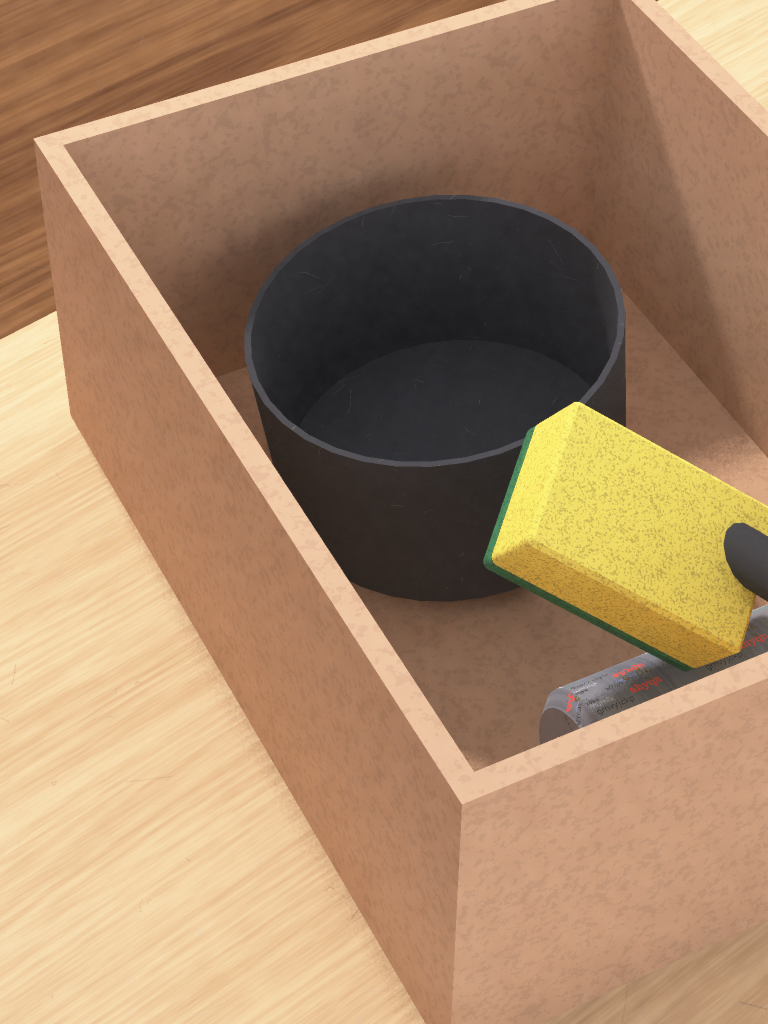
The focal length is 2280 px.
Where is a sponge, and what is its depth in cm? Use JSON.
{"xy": [625, 538], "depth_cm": 87.3}
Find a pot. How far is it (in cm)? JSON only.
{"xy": [434, 380], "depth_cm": 111.8}
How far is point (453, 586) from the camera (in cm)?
102.4
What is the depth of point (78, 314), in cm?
103.7
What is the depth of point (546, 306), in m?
1.09
